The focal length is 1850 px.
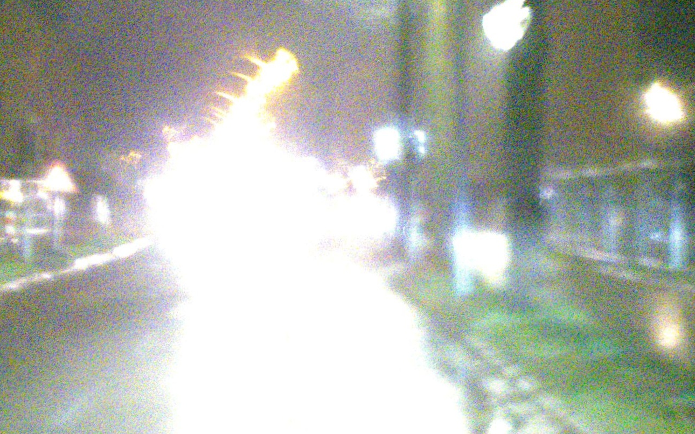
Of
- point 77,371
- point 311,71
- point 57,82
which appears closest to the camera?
point 77,371

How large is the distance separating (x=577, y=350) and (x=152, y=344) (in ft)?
14.9

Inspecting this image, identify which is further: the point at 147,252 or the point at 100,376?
the point at 147,252

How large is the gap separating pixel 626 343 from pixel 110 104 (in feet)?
92.7

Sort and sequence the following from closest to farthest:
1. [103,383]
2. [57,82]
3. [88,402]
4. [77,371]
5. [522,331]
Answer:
[88,402], [103,383], [77,371], [522,331], [57,82]

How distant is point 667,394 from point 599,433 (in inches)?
84.5

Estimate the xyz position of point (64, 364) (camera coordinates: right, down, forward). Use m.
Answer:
(-2.62, 1.36, 17.03)

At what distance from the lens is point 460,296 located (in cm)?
2804

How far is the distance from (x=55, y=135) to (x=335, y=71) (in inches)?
378

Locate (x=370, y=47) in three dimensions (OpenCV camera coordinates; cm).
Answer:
(64, -462, 5081)

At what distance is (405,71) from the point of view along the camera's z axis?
50.9 m

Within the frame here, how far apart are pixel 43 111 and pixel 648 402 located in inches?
1270

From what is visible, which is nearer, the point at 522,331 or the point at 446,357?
the point at 522,331

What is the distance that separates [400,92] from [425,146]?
160 centimetres

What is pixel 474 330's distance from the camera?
69.1 feet

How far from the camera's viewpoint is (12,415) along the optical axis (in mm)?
13169

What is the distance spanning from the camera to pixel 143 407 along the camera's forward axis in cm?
1343

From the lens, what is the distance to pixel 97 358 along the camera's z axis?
18.3 metres

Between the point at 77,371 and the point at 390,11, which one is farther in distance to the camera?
the point at 390,11

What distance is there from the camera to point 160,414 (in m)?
13.1

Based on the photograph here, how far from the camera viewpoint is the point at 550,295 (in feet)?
69.8

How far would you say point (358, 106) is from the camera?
167 ft

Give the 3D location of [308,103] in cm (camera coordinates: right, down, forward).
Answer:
(-106, -311, 5101)
